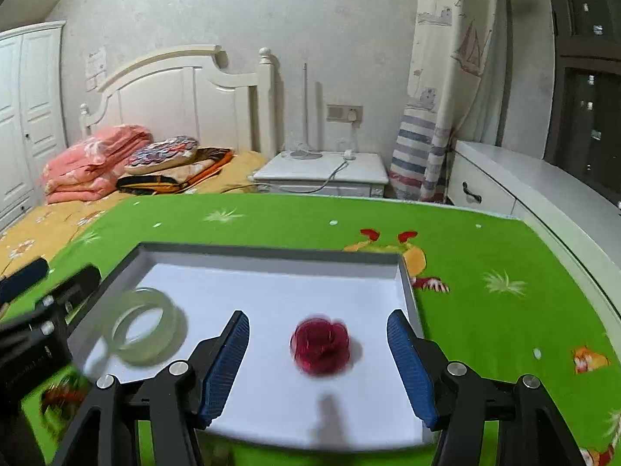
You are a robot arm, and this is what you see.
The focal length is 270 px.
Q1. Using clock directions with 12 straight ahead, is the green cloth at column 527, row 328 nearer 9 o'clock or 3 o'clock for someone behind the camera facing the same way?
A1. 3 o'clock

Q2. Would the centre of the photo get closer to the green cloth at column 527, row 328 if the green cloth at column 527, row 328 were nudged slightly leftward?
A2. yes

